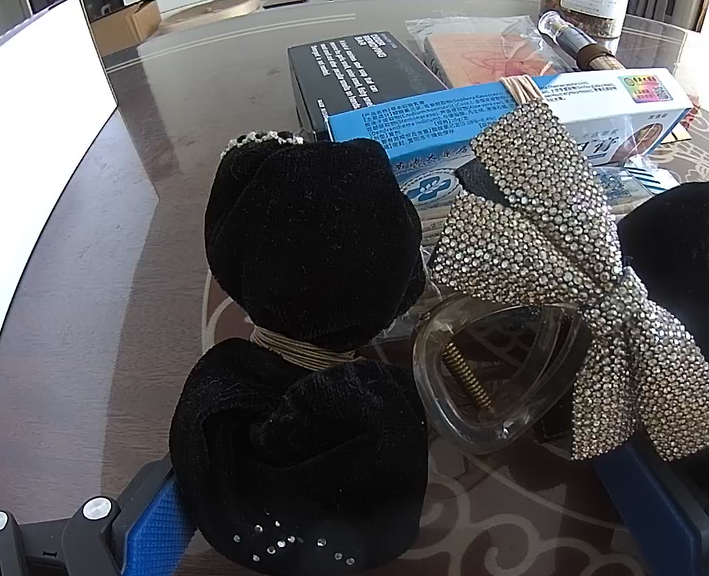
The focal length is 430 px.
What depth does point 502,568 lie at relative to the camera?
89 millimetres

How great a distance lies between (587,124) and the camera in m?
0.124

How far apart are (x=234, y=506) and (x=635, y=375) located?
9.0 centimetres

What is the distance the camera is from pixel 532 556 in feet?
0.293

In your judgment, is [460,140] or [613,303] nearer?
[613,303]

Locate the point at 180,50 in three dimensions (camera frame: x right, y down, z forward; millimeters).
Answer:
(-172, -222, 338)

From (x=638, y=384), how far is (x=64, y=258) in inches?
9.24

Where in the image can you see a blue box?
(445, 116)

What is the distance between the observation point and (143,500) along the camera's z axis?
0.075 meters

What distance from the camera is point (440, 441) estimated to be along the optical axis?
0.370ft

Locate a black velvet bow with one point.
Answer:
(304,362)

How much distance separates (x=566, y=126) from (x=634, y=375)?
0.288ft

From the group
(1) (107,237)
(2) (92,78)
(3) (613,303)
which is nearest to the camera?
(3) (613,303)

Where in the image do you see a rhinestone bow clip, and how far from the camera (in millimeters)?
[567, 286], 81 millimeters

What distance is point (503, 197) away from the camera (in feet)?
0.301

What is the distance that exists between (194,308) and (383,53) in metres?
0.150

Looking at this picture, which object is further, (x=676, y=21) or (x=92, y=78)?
(x=676, y=21)

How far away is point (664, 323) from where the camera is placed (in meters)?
0.074

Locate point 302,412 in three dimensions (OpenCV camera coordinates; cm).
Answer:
(-1.1, 2.6, 8.6)

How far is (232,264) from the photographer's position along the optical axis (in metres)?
0.098
